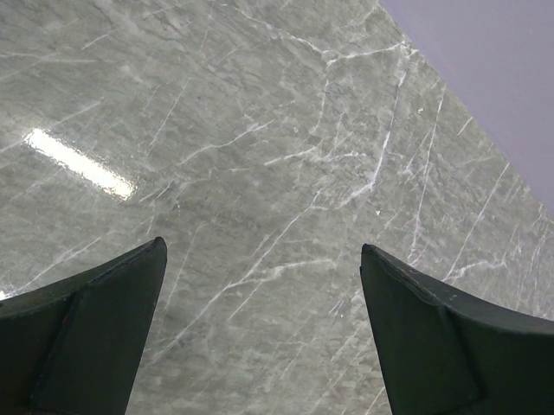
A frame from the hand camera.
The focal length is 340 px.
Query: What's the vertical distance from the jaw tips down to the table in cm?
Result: 22.8
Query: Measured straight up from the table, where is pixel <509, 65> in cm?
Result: 9.3
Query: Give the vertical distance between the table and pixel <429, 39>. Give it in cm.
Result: 2.1
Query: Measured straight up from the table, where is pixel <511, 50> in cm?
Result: 10.6
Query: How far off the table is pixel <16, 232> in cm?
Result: 0.0
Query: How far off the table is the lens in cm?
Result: 36.1
